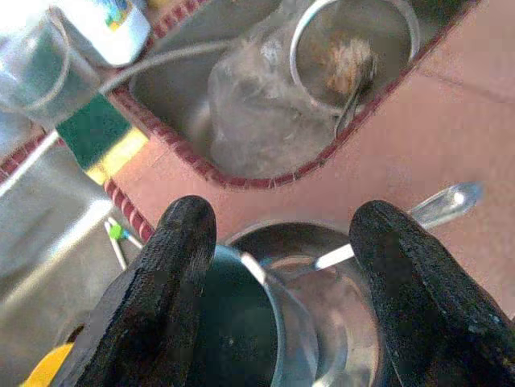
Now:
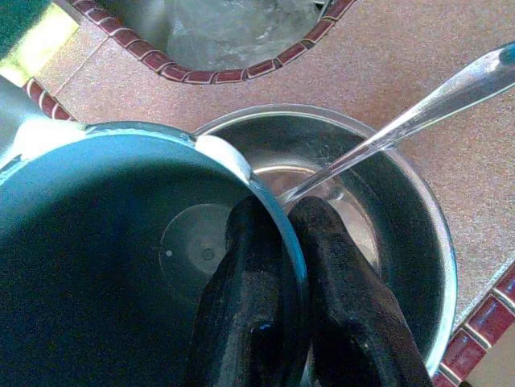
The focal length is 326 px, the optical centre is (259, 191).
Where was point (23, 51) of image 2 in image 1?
[108, 159]
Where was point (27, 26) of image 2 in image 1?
[113, 142]
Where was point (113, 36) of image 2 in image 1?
[172, 148]
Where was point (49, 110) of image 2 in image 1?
[119, 202]
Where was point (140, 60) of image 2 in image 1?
[191, 167]
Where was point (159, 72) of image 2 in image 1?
[206, 178]
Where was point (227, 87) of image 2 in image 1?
[258, 192]
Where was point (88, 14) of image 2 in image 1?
[155, 131]
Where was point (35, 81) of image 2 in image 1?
[111, 180]
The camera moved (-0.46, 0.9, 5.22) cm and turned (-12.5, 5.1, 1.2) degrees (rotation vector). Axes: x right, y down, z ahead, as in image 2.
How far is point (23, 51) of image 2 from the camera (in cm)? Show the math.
Same point in image 1: (108, 159)
Lens distortion: small
With the camera's turn undone = (108, 159) rotated by (12.5, -5.1, -1.2) degrees = (61, 85)
Disparity in x = 61 - 23 = 38 px
Pixels from centre = 61 - 259 = -198 px
Depth = (focal length · move right - pixels from centre · move ahead) / disparity = (326 · (-0.46) - (-198) · 5.22) / 38 = (-149.96 - (-1033.56)) / 38 = 883.6 / 38 = 23.3 cm
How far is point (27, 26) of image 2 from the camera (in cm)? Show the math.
Same point in image 1: (113, 142)
Lens distortion: small
With the camera's turn undone = (113, 142) rotated by (12.5, -5.1, -1.2) degrees = (64, 65)
Disparity in y = 65 - 26 = 39 px
Pixels from centre = 65 - 191 = -126 px
Depth = (focal length · move down - pixels from centre · move ahead) / disparity = (326 · 0.9 - (-126) · 5.22) / 39 = (293.4 - (-657.72)) / 39 = 951.12 / 39 = 24.4 cm
